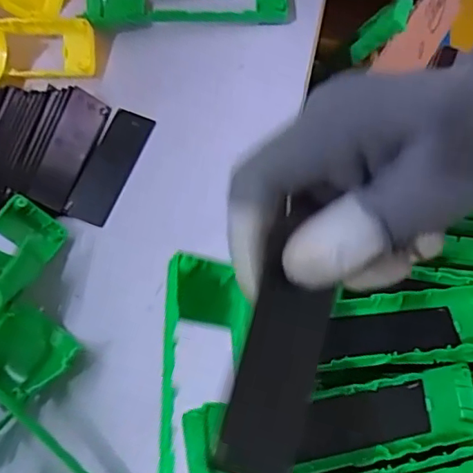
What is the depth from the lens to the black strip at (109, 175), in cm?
38.9
